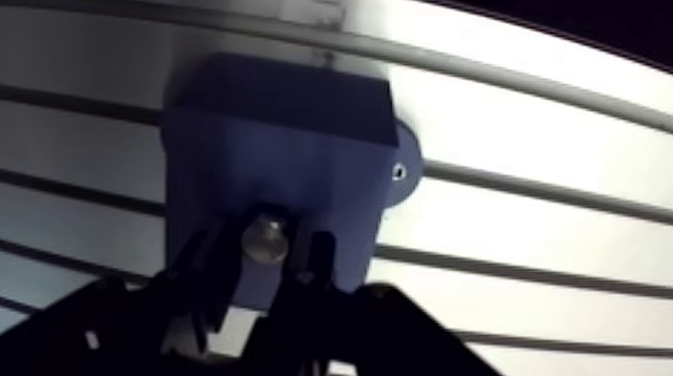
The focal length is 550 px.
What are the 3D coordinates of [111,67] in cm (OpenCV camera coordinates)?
(-10.3, -5.5, 23.2)

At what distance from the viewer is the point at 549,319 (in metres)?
0.292

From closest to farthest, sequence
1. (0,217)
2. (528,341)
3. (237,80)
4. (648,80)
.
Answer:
(237,80) → (648,80) → (0,217) → (528,341)

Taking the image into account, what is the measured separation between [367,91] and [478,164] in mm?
69

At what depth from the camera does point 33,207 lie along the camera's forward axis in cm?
27.2

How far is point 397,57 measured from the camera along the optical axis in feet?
0.754

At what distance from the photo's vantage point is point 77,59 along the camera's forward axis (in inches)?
9.06

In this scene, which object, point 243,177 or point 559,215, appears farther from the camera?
point 559,215

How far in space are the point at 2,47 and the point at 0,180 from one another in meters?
0.079

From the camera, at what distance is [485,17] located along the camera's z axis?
0.704 ft

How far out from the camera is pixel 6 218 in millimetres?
276

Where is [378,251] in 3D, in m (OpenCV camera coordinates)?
(0.021, 0.032, 0.278)

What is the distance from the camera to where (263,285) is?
0.196 m

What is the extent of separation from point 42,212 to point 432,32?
22.6 cm

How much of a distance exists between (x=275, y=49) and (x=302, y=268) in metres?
0.109

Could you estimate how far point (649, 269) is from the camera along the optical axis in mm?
272

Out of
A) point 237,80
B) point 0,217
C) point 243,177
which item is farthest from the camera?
point 0,217

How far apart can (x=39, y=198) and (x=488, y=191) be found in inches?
9.31

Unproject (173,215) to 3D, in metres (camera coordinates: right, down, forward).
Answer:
(-0.057, 0.010, 0.184)

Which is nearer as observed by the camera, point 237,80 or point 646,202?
point 237,80

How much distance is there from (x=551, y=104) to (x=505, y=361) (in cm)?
16.4

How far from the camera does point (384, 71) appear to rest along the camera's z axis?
0.228 meters

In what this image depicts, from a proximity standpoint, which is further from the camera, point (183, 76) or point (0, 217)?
point (0, 217)
